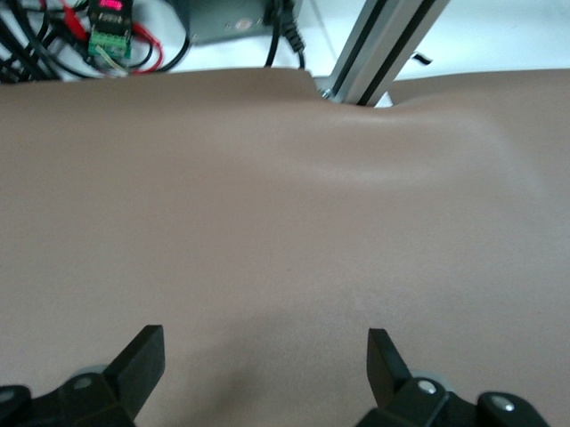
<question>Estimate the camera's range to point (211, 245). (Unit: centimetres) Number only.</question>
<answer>25.1</answer>
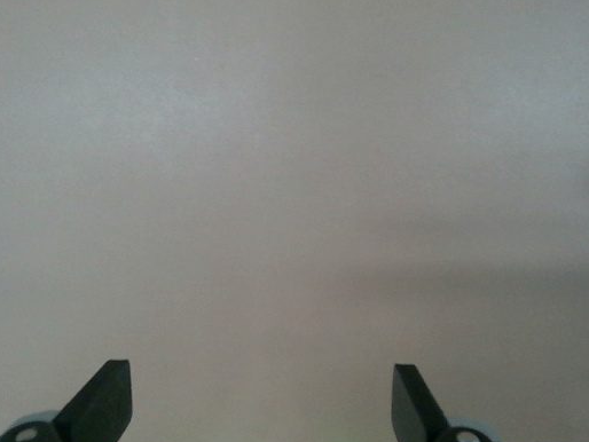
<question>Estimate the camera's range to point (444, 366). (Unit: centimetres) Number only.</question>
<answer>68.8</answer>
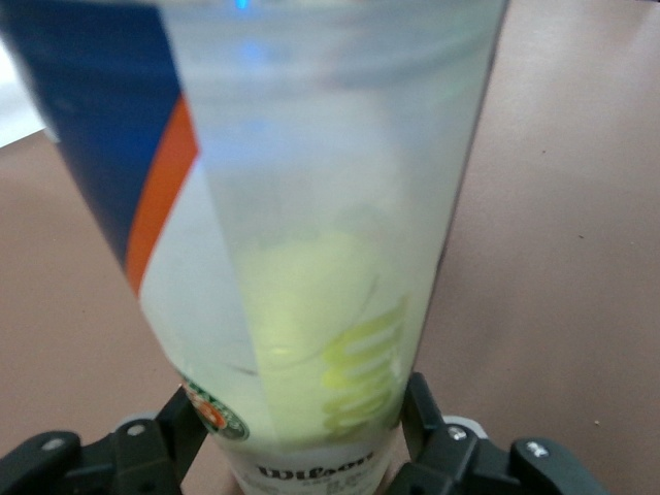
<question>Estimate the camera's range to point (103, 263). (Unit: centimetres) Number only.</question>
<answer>29.4</answer>
